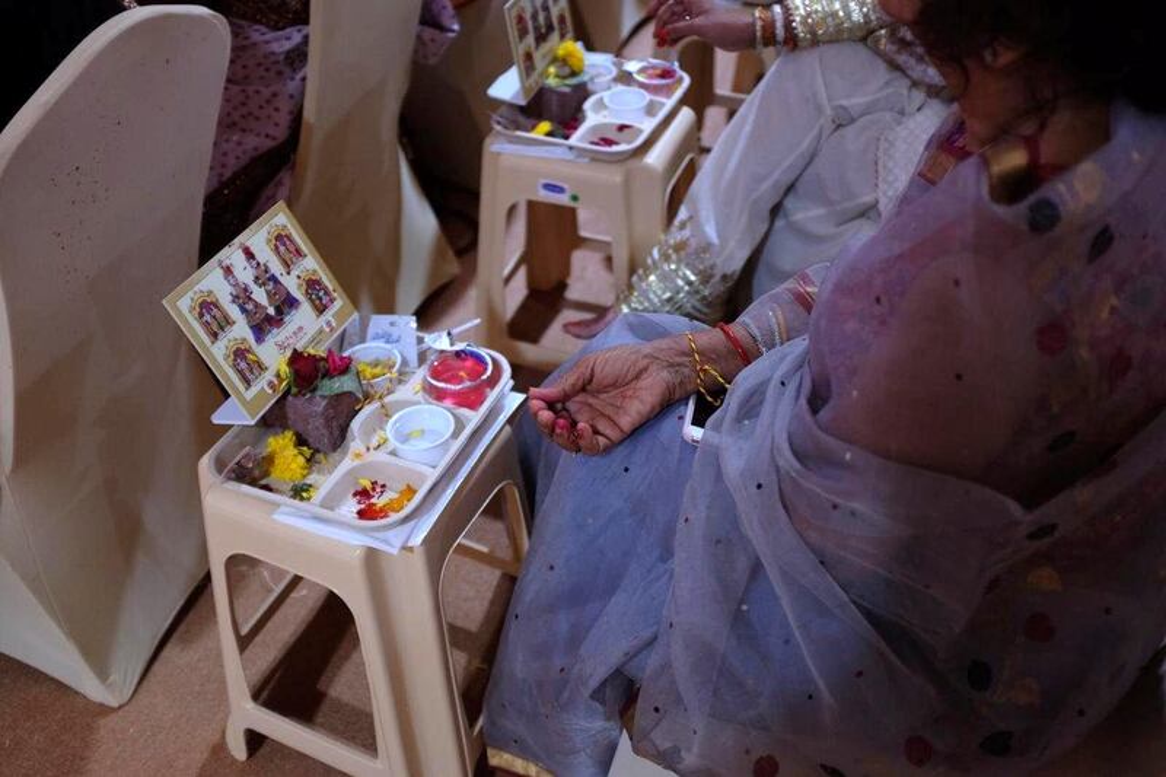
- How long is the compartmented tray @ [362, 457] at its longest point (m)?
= 0.3
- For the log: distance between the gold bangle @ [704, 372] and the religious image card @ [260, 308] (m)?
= 0.4
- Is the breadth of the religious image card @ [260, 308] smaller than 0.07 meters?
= No.
